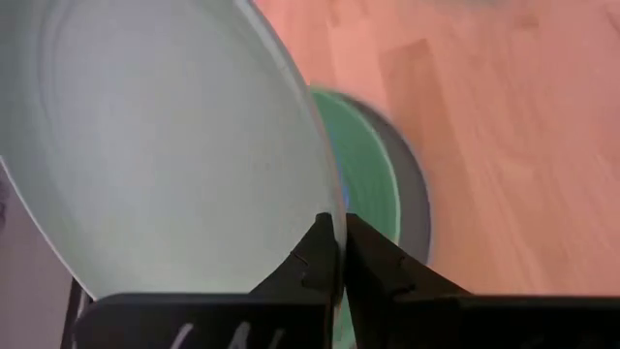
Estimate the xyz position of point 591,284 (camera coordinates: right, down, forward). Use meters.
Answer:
(0.182, 0.070, 0.203)

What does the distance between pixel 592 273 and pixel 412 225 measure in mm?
118

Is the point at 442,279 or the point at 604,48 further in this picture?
the point at 604,48

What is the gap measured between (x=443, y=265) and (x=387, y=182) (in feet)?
0.248

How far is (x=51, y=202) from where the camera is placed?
0.570 ft

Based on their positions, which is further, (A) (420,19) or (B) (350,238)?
(A) (420,19)

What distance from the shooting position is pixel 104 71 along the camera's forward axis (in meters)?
0.142

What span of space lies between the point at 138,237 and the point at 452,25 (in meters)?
0.318

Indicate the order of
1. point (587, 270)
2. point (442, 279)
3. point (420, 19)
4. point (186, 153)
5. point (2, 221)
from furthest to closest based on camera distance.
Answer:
point (2, 221) → point (420, 19) → point (587, 270) → point (186, 153) → point (442, 279)

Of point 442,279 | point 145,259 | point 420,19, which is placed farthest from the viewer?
point 420,19

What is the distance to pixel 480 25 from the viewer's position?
0.290 metres

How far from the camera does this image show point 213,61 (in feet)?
0.371

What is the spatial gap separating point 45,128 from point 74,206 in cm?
4.5

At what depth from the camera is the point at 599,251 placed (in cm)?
20.8

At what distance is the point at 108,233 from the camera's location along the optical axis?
6.85 inches

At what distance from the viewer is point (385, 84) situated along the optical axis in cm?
29.9

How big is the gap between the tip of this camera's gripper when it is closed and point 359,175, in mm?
141

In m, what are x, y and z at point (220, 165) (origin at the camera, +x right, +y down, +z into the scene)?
(-0.039, -0.005, 0.132)

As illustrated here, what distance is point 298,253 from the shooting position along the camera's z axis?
0.245 ft

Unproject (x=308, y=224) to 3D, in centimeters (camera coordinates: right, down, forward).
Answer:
(-0.1, 1.7, 11.4)

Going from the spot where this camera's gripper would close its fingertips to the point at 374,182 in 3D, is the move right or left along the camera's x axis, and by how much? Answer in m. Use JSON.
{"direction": "right", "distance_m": 0.037}

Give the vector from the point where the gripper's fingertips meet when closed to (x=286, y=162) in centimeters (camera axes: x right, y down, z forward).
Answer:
(-1.9, -2.4, 0.3)

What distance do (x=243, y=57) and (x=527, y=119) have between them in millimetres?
243

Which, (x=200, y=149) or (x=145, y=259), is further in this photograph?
(x=145, y=259)

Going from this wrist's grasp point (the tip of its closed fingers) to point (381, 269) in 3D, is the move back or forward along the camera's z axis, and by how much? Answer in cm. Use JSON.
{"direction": "back", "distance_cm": 4.3}

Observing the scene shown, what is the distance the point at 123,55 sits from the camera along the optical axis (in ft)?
0.437

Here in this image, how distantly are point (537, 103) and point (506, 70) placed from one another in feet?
0.130
